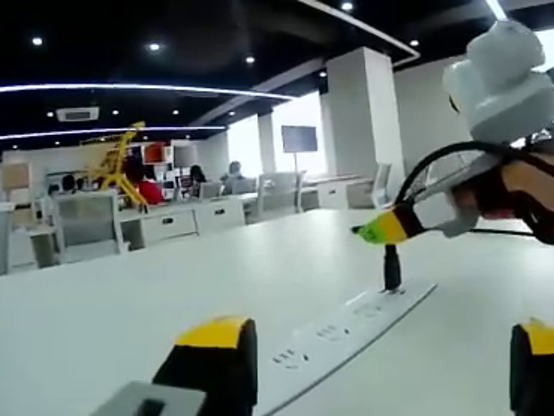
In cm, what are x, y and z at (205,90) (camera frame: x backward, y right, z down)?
(-544.2, -140.6, -205.4)

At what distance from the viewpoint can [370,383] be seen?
0.523 ft

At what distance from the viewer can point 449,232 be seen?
0.206 meters

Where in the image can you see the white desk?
(54, 344)

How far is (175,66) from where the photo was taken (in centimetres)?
456.8

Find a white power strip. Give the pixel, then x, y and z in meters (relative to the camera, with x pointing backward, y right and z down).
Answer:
[339,332], at (-0.225, 0.042, 0.096)

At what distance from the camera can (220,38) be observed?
3.882m

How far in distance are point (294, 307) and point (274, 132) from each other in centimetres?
637.0

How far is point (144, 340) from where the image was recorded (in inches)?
9.92

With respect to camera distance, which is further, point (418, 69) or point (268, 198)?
point (418, 69)

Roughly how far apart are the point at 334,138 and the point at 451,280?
447.6cm

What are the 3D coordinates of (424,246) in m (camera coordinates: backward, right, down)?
(-0.417, 0.208, 0.059)

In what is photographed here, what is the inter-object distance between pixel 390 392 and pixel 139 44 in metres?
4.632

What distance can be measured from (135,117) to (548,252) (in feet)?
23.477

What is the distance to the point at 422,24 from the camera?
3.471 meters

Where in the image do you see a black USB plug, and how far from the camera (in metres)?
(393,270), 0.268 metres

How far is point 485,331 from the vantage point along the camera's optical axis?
0.560 feet

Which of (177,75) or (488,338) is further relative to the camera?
(177,75)

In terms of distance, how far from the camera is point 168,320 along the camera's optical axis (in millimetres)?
293
